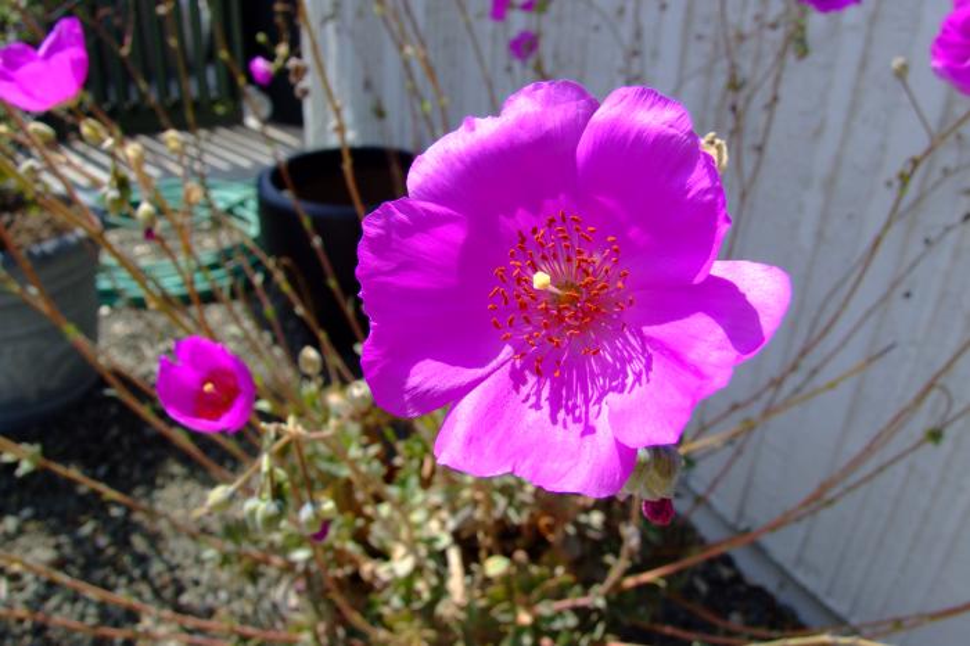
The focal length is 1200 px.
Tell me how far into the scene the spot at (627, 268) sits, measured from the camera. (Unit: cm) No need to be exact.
It's roughly 17 cm from the lens.

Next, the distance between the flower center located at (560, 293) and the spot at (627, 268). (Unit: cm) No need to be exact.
The distance is about 1 cm.

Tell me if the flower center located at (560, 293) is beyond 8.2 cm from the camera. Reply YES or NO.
YES

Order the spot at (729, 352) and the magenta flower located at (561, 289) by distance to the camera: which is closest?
That's the spot at (729, 352).

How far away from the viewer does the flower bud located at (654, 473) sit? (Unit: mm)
Approximately 158 mm.

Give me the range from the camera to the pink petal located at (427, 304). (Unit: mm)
I'd estimate 172 mm.

